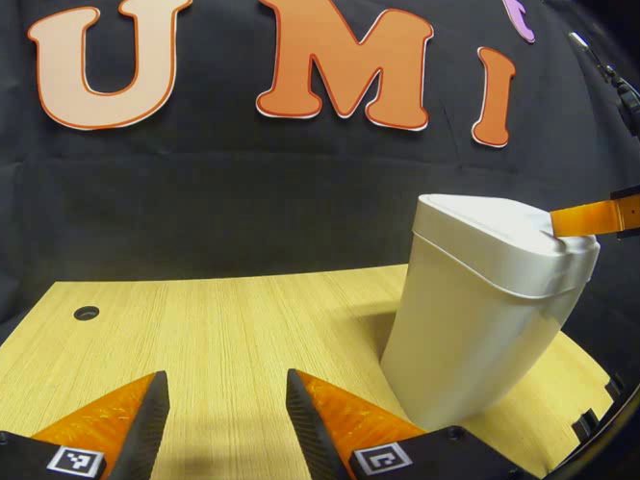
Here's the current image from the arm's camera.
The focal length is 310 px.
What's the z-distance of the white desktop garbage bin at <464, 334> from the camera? Roughly 11.3 in.
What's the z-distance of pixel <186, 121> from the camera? Roughly 17.6 in.
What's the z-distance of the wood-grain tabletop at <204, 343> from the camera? Roughly 17.1 in.
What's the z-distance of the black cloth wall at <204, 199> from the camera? Roughly 20.6 in.
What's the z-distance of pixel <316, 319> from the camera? Roughly 21.4 in.
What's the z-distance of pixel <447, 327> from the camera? Roughly 12.4 in.
